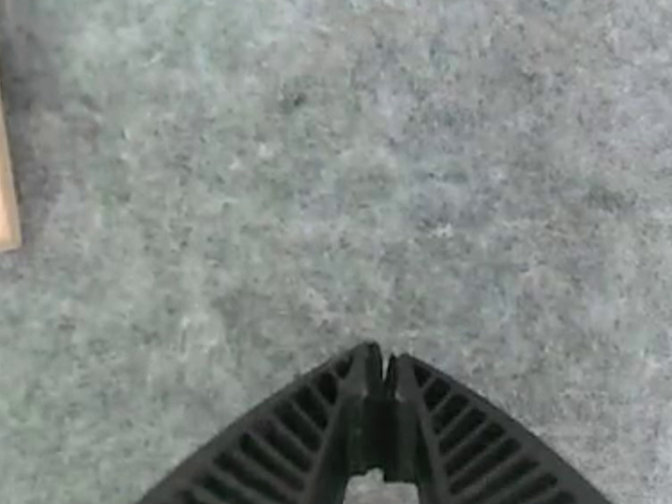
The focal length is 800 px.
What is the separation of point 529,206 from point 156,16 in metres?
0.08

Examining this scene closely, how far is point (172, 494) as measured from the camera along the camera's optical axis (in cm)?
9.6

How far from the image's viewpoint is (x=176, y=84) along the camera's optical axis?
149mm

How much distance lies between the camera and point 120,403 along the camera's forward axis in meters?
0.14

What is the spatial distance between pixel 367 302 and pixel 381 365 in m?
0.02

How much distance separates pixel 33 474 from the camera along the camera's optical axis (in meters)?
0.14

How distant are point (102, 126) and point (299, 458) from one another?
0.07 m

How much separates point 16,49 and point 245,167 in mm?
42

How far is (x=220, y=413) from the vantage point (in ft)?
0.47

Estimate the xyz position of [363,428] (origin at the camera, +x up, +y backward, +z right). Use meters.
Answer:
(-0.026, -0.121, 0.004)

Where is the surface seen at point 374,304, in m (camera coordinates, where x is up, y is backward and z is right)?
(-0.010, -0.148, 0.007)

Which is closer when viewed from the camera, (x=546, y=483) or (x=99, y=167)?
(x=546, y=483)

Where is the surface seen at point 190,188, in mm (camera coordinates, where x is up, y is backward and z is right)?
(11, -147, -25)

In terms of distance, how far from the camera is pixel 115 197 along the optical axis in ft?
0.47

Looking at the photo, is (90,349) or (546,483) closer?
(546,483)

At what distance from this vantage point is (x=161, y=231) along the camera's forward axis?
5.71 inches

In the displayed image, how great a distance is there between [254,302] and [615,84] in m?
0.09

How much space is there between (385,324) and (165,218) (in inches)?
1.68

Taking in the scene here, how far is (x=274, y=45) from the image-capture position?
0.498ft

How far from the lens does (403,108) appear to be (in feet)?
0.50
